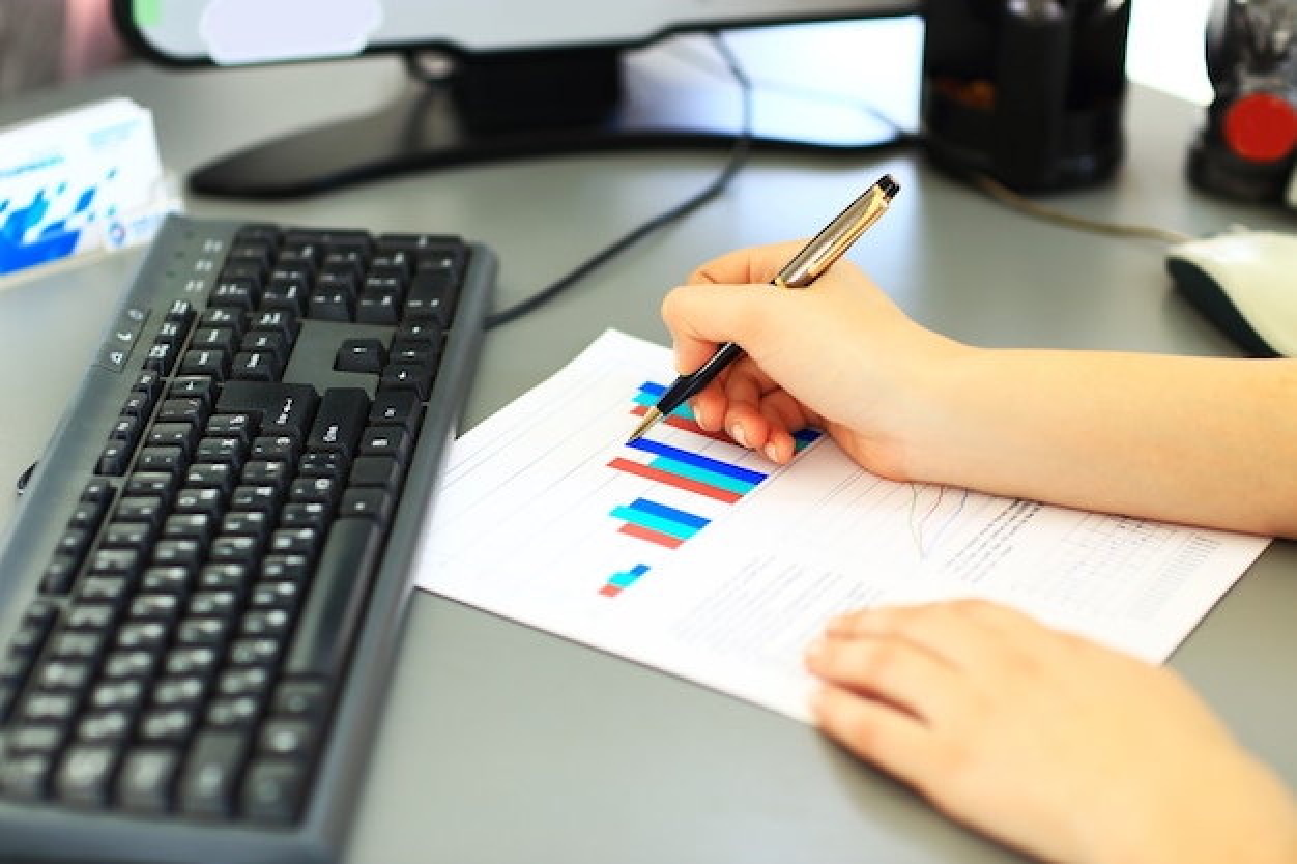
* **nearest to cam (the monitor stand at x=568, y=114|the silver pen at x=786, y=278):** the silver pen
* **longest extent of the monitor stand at x=568, y=114:** 29.5 cm
